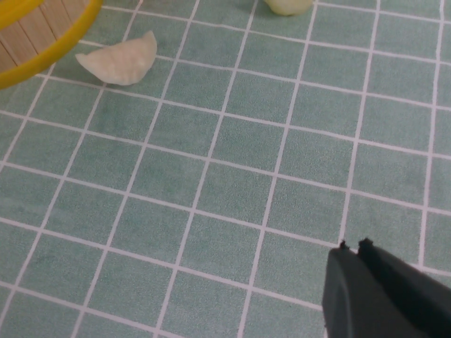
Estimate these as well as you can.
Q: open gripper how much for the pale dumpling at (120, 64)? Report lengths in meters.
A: 0.032 meters wide.
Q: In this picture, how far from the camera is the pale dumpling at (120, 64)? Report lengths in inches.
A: The camera is 12.8 inches from the pale dumpling at (120, 64).
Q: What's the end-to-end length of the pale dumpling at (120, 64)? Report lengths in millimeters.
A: 52 millimeters end to end.
